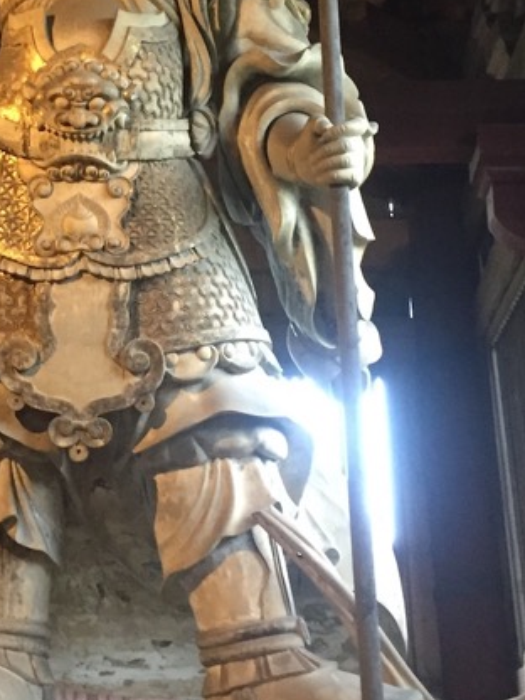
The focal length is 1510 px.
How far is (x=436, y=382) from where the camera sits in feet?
21.2

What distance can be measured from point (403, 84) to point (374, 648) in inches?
96.9

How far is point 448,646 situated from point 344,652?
3.55m

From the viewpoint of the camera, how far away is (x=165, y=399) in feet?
8.59

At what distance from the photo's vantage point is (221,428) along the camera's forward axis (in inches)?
103

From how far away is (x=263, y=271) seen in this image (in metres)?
3.04

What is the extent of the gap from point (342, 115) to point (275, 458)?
61cm

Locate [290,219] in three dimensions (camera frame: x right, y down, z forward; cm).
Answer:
(5, -24, 284)

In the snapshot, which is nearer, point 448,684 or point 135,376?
point 135,376

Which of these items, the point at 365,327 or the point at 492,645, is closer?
the point at 365,327

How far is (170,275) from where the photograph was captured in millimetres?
2686

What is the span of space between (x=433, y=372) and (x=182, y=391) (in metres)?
3.95

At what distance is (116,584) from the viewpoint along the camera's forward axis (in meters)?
2.93

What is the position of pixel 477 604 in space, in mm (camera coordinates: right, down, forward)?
(838, 994, 6234)

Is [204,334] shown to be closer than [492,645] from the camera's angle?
Yes

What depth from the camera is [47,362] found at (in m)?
2.61

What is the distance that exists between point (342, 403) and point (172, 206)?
1.60 feet

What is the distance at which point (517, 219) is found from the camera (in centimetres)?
406

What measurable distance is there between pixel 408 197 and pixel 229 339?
4226mm

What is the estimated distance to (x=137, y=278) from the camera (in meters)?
2.67

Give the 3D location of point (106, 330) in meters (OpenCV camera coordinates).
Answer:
(-0.27, -0.03, 2.64)
